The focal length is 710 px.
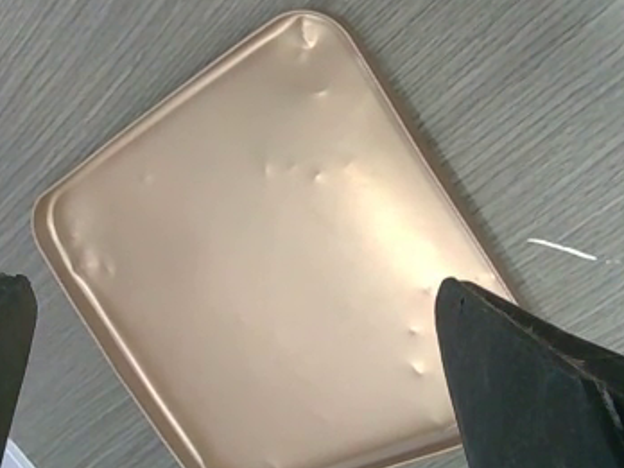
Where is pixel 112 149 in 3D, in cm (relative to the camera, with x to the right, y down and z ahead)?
(-9.1, -3.8, 31.3)

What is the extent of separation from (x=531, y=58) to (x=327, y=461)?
0.659 feet

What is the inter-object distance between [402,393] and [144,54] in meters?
0.182

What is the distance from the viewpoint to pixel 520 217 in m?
0.269

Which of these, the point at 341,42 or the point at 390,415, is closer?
the point at 341,42

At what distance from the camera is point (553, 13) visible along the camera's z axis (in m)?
0.241

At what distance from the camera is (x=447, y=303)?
0.146m

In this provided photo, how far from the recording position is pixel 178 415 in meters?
0.356

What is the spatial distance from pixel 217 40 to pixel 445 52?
0.297 feet

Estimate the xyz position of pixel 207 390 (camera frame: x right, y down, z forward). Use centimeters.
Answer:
(-5.2, 7.6, 34.4)

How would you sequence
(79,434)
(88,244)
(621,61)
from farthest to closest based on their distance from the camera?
(79,434), (88,244), (621,61)

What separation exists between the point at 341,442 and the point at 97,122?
184 mm

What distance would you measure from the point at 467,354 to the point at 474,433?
1.4 centimetres

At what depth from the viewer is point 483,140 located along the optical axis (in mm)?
264

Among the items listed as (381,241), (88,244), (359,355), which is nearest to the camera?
(381,241)

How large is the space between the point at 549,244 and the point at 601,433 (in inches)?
7.59

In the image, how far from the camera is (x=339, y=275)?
29.9 centimetres

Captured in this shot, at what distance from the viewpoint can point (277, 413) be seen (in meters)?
0.335

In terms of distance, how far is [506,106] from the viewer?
25.7 centimetres

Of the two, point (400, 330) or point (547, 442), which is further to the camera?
point (400, 330)

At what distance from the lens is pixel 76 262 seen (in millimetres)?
343

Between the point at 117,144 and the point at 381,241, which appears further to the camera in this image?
the point at 117,144

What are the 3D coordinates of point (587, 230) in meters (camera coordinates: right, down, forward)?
(0.099, -0.002, 0.264)
